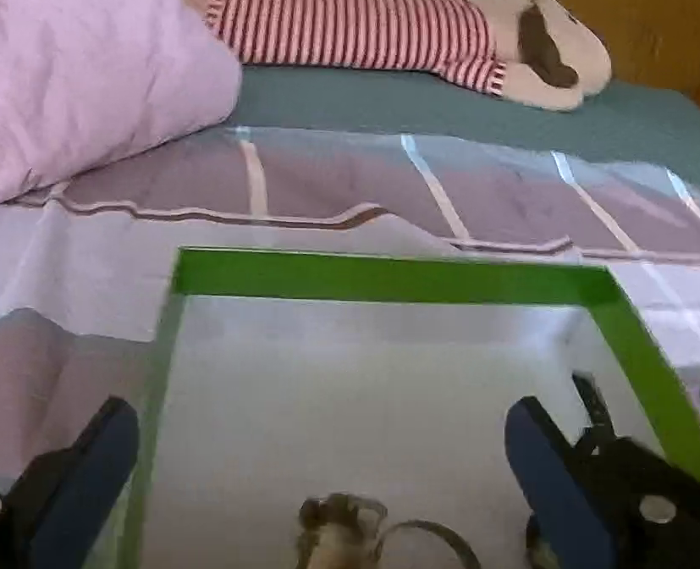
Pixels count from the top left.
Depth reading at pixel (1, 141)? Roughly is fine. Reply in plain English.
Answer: Somewhere near 37 centimeters.
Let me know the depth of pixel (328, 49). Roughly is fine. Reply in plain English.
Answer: Close to 81 centimeters.
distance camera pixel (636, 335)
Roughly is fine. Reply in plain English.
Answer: 28 centimeters from the camera.
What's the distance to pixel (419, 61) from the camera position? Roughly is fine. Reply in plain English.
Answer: 85 centimeters.
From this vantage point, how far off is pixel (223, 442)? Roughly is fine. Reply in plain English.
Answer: I'd estimate 26 centimeters.
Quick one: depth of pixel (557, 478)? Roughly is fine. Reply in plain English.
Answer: Its depth is about 9 centimeters.
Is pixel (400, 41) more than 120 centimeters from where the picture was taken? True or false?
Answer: false
